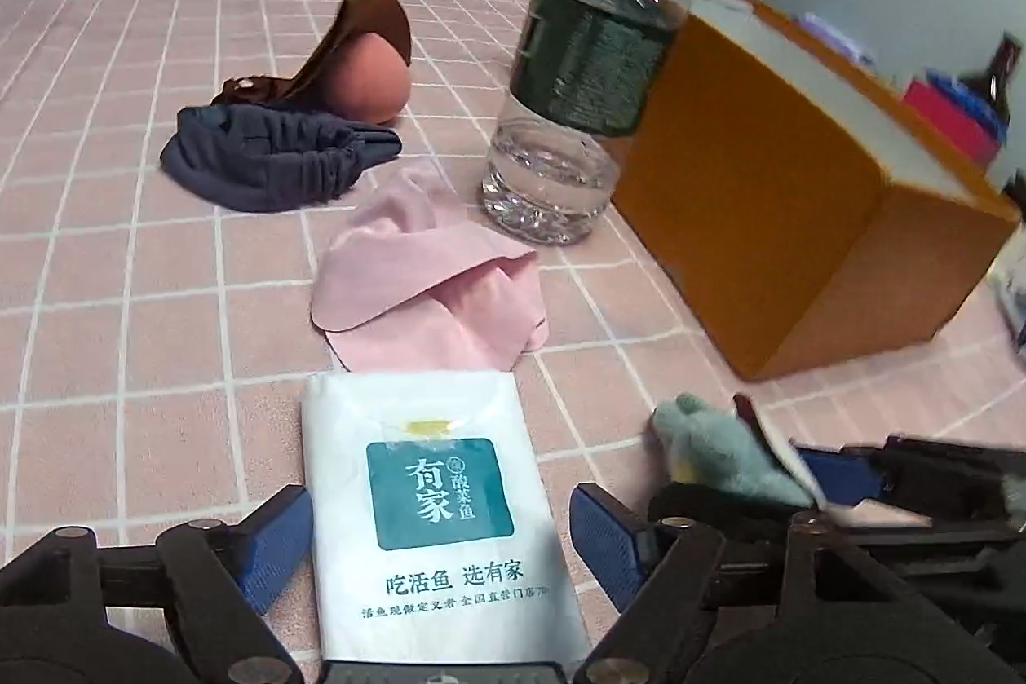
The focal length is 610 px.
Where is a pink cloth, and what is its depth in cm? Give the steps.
Pixel: (417, 287)
Endpoints: (343, 229), (511, 366)
Apparent size = sqrt((511 - 343)**2 + (366 - 229)**2) = 217 px
Physical size ~ 8.2 cm
Depth = focal length * physical size / apparent size = 610 * 8.2 / 217 = 23.1 cm
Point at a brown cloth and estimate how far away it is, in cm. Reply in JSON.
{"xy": [367, 11], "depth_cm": 28.0}
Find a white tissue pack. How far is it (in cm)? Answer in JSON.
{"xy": [413, 537], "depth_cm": 14.1}
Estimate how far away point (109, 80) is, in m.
0.329
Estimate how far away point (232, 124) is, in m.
0.265
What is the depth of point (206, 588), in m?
0.077
